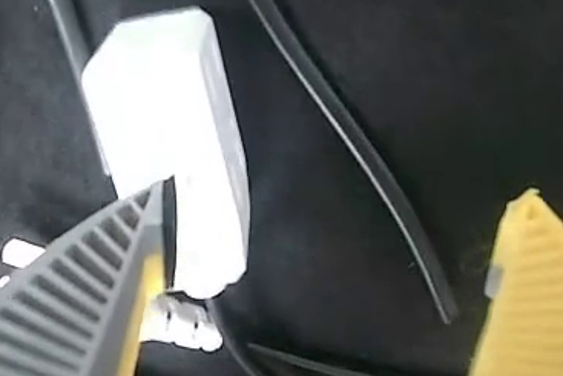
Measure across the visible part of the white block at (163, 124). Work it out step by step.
Physical size ≈ 5.6 cm
Edges: (138, 18), (205, 298)
Size in the image = √((205 - 138)² + (298 - 18)²) = 288 px
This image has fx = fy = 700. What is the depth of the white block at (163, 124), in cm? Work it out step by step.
Depth = focal length · physical size / size in the image = 700 · 5.6 / 288 = 13.6 cm
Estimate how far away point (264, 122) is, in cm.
15.1
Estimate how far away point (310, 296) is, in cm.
16.7
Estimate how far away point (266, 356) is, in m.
0.174
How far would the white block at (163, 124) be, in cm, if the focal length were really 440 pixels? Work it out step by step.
Depth = focal length · physical size / size in the image = 440 · 5.6 / 288 = 8.6 cm
